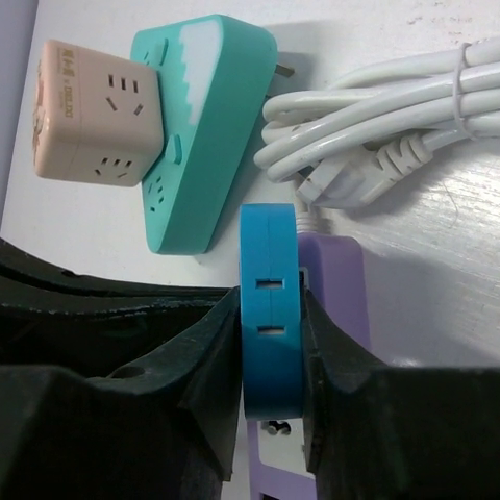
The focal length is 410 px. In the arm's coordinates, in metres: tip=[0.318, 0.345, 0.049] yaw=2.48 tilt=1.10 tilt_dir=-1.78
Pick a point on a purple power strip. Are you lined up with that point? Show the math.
Purple power strip: pixel (331, 259)
Going straight down, the gripper lands at: (337, 293)
Offset right in the image ≈ 0.016 m
Offset up in the image ≈ 0.014 m
Image right, in the arm's axes = (cos(yaw), sin(yaw)) = (cos(2.48), sin(2.48)) = (-0.789, 0.614)
Image up, in the arm's axes = (-sin(yaw), cos(yaw)) = (-0.614, -0.789)
Move = offset right · image right + offset up · image up = 0.016 · (-0.789, 0.614) + 0.014 · (-0.614, -0.789) = (-0.021, -0.001) m
New position = tip + move = (0.318, 0.345) + (-0.021, -0.001) = (0.297, 0.344) m
Distance to move = √((-0.021)² + (-0.001)²) = 0.021 m
Lined up (within 0.02 m)? 0.021 ≥ 0.02, so no
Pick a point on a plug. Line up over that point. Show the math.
Plug: pixel (97, 104)
Going straight down, the gripper lands at: (337, 293)
Offset right in the image ≈ -0.070 m
Offset up in the image ≈ 0.081 m
Image right, in the arm's axes = (cos(yaw), sin(yaw)) = (cos(2.48), sin(2.48)) = (-0.789, 0.614)
Image up, in the arm's axes = (-sin(yaw), cos(yaw)) = (-0.614, -0.789)
Move = offset right · image right + offset up · image up = -0.070 · (-0.789, 0.614) + 0.081 · (-0.614, -0.789) = (0.005, -0.107) m
New position = tip + move = (0.318, 0.345) + (0.005, -0.107) = (0.323, 0.238) m
Distance to move = √(0.005² + (-0.107)²) = 0.107 m
Lined up to begin with (within 0.02 m)? 0.107 ≥ 0.02, so no
